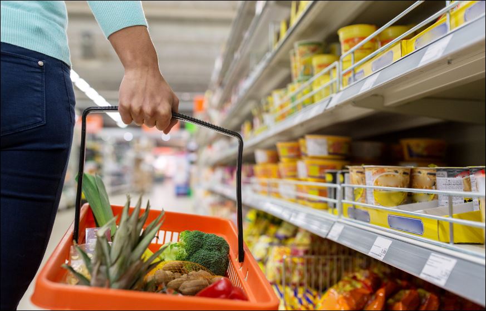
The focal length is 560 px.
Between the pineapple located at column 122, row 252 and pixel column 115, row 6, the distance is 397 mm.
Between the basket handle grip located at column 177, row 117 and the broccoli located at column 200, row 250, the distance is 265 mm.
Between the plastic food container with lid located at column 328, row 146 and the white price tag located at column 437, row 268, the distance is 749 mm.
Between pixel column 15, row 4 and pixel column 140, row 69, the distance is 229 mm.
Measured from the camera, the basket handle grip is 955 mm away.
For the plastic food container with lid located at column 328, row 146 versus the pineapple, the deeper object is the plastic food container with lid.
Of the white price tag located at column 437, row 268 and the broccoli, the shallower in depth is the white price tag.
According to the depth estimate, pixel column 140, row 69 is 909 mm from the camera.
